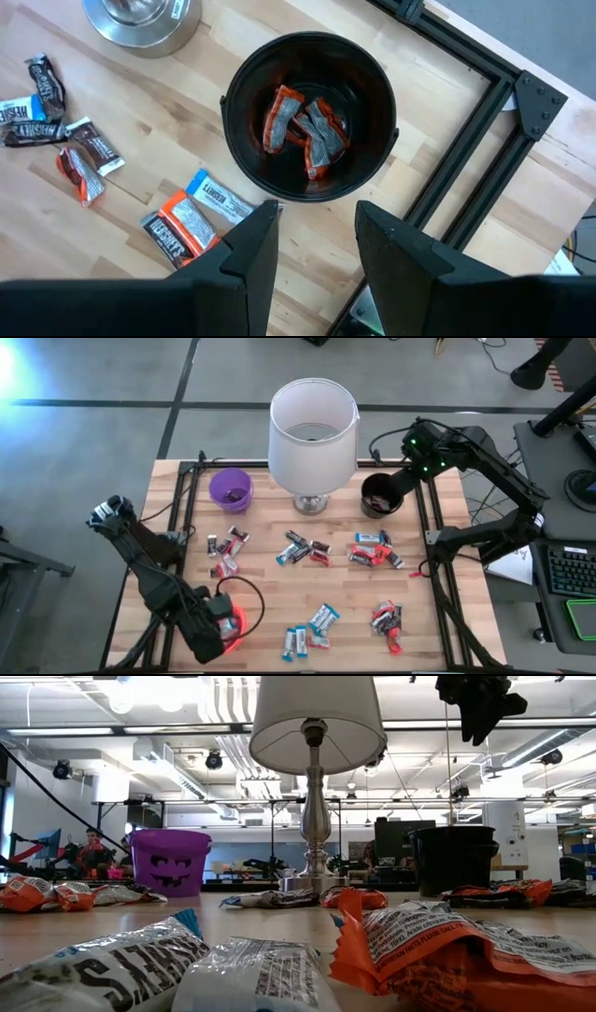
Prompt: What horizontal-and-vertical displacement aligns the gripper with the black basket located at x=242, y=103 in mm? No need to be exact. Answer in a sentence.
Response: Correction is 65 mm left and 9 mm up.

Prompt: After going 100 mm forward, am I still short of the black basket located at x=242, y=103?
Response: yes

